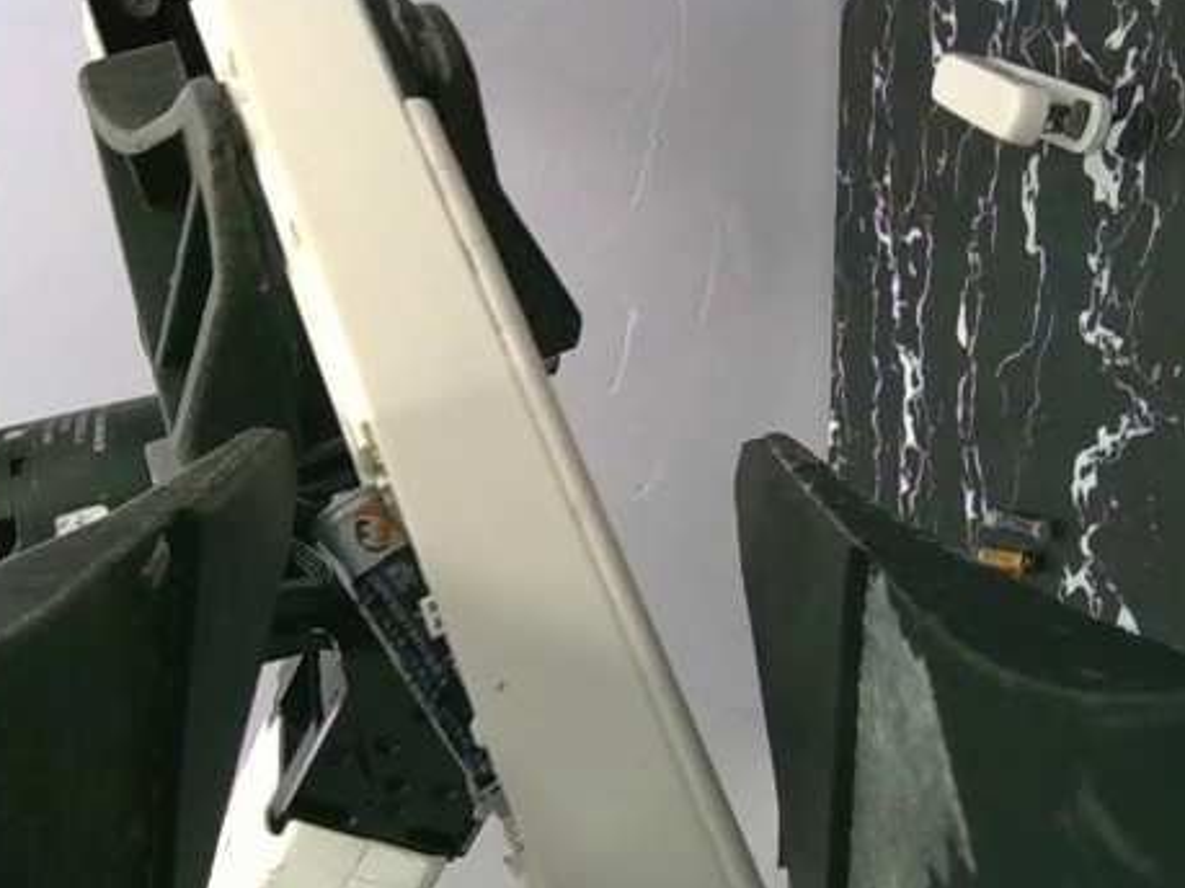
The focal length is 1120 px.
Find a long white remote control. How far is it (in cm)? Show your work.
Pixel: (429, 393)
Opposite edges: (341, 421), (534, 340)
Size in pixels = sqrt((534 - 341)^2 + (421 - 340)^2) = 209 px
Real size ≈ 2.4 cm
Depth = focal length * real size / size in pixels = 1120 * 2.4 / 209 = 12.9 cm
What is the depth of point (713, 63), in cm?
78.7
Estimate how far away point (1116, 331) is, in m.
0.524
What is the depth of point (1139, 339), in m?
0.510
